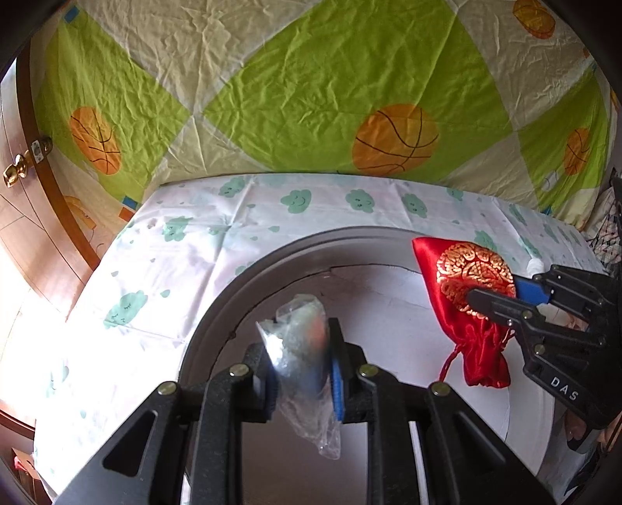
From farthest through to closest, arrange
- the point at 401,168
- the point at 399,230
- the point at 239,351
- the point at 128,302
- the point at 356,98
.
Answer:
the point at 401,168, the point at 356,98, the point at 128,302, the point at 399,230, the point at 239,351

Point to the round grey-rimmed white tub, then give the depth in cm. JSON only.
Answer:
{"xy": [249, 280], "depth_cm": 17.4}

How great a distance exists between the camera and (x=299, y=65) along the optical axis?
233mm

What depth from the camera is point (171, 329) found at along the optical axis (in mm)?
200

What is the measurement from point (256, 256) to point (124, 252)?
0.681 feet

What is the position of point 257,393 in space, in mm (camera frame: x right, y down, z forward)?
(-16, 44, 72)

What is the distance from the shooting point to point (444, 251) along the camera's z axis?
0.15 m

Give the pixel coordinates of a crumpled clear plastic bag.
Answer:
(299, 349)

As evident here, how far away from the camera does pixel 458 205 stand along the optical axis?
35.1cm

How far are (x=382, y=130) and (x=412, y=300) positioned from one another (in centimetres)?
25.6

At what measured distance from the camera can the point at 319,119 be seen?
29.7 cm

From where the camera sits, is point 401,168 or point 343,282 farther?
point 401,168

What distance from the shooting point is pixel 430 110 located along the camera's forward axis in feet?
0.87

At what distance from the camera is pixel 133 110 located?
24.9 centimetres

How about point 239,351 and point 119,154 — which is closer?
point 239,351

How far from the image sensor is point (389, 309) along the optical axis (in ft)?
0.68

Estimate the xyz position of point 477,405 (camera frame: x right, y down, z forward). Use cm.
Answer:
(14.9, 12.0, 13.6)

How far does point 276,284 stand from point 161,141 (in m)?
0.33

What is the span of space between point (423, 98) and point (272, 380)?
1.253ft
